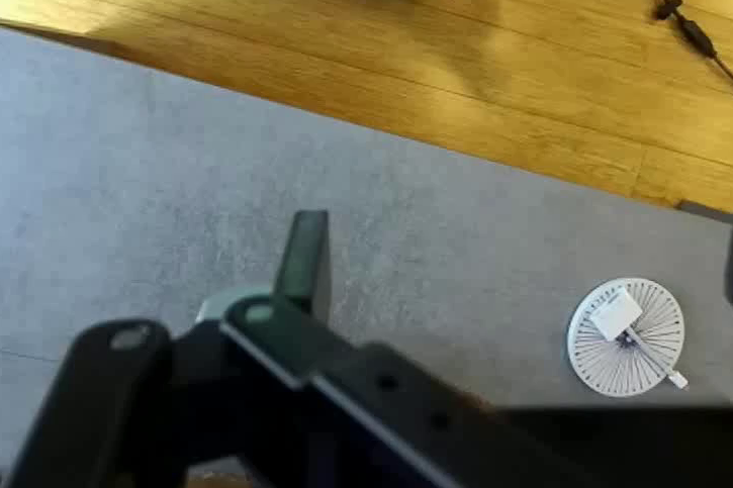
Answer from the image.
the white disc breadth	10.5 cm.
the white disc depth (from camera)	62.5 cm.
